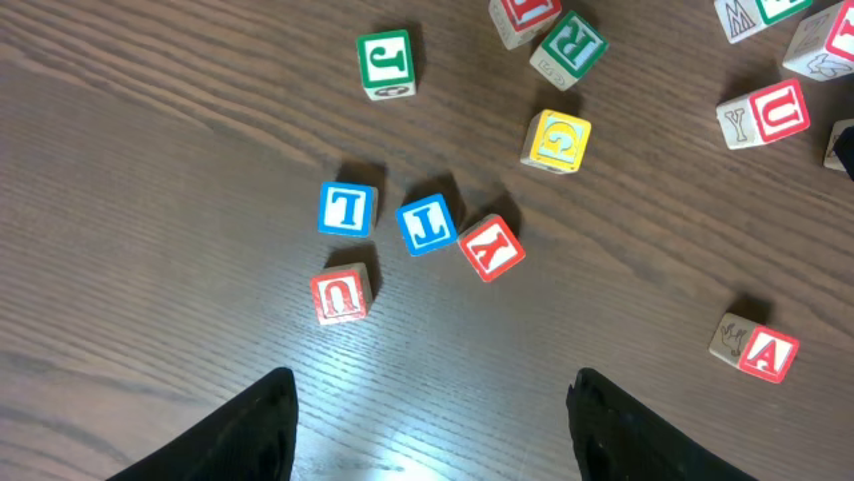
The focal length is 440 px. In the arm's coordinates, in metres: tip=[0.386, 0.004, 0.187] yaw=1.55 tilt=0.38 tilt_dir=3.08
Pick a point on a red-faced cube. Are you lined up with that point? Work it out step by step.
Red-faced cube: at (494, 251)
Going straight down, the gripper lands at: (424, 268)
Gap right in the picture ≈ 0.042 m
Gap up in the picture ≈ 0.015 m
Picture right, in the arm's axes = (cos(yaw), sin(yaw)) = (cos(1.55), sin(1.55)) = (0.021, 1.000)
Picture up, in the arm's axes = (-sin(yaw), cos(yaw)) = (-1.000, 0.021)
Move = gap right × picture right + gap up × picture up = 0.042 × (0.021, 1.000) + 0.015 × (-1.000, 0.021) = (-0.014, 0.042) m
New position = tip + move = (0.386, 0.004) + (-0.014, 0.042) = (0.372, 0.046) m
Length of the move = √((-0.014)² + 0.042²) = 0.044 m
Lined up (within 0.02 m)? 0.044 ≥ 0.02, so no
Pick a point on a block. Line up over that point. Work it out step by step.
Block: at (387, 66)
Going straight down, the gripper lands at: (424, 268)
Gap right in the picture ≈ -0.022 m
Gap up in the picture ≈ 0.122 m
Picture right, in the arm's axes = (cos(yaw), sin(yaw)) = (cos(1.55), sin(1.55)) = (0.021, 1.000)
Picture up, in the arm's axes = (-sin(yaw), cos(yaw)) = (-1.000, 0.021)
Move = gap right × picture right + gap up × picture up = -0.022 × (0.021, 1.000) + 0.122 × (-1.000, 0.021) = (-0.122, -0.019) m
New position = tip + move = (0.386, 0.004) + (-0.122, -0.019) = (0.264, -0.015) m
Length of the move = √((-0.122)² + (-0.019)²) = 0.123 m
Lined up to begin with (within 0.02 m)? 0.123 ≥ 0.02, so no
